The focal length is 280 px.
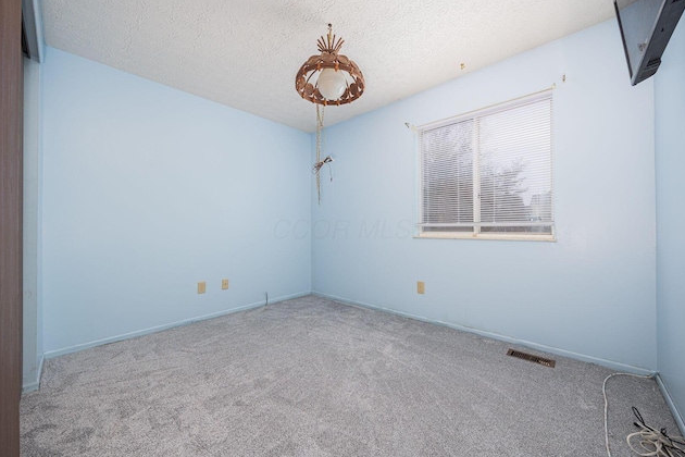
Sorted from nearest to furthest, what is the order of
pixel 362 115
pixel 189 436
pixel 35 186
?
pixel 189 436
pixel 35 186
pixel 362 115

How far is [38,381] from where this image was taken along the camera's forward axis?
167 cm

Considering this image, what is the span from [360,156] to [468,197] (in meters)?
1.39

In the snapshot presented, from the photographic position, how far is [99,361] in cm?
200

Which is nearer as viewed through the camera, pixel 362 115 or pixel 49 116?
pixel 49 116

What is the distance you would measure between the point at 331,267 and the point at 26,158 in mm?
2880

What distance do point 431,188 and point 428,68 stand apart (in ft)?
3.57

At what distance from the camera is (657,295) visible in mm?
1725

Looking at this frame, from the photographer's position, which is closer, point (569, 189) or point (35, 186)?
point (35, 186)

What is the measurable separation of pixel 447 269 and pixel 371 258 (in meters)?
0.92

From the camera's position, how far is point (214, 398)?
158cm

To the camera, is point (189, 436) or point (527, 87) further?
point (527, 87)

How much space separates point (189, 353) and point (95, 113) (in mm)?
2079

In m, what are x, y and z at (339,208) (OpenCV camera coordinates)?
(-0.04, -0.26, 3.64)

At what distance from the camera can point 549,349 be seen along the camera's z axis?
2.11 metres

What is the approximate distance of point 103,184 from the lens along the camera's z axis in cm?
231

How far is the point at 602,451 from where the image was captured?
120cm

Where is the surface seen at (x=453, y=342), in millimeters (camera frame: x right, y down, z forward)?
(924, 943, 2329)

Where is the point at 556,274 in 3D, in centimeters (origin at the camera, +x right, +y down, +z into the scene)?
(159, 34, 209)

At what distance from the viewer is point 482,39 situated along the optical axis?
2.06 metres

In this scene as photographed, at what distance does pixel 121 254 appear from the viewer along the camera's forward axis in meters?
2.40

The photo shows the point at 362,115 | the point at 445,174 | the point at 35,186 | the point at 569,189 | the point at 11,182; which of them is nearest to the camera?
the point at 11,182

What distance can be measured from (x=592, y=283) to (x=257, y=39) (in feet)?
9.66
